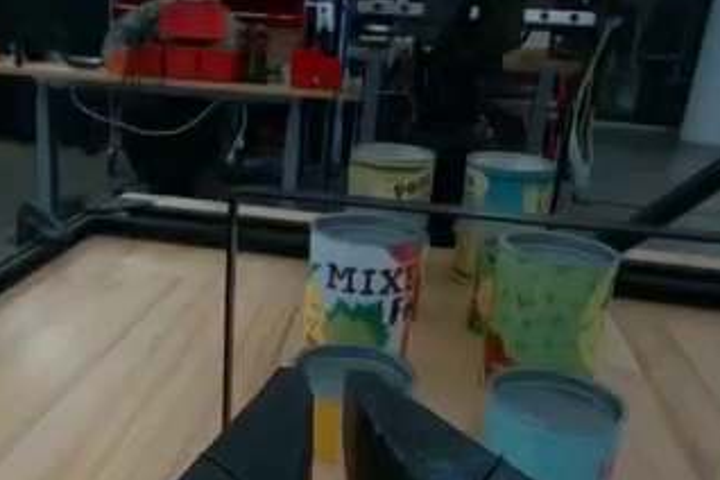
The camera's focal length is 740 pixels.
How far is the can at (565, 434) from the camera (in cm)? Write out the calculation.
Actual span ~ 5.9 cm
Edges: (486, 416), (616, 446)
Span in pixels = sqrt((616 - 486)**2 + (446 - 416)**2) = 133 px
Distance from the camera = focal length * actual span / span in pixels = 740 * 5.9 / 133 = 32.8 cm
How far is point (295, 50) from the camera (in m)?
3.089
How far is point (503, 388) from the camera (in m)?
0.371
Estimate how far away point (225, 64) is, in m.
3.206
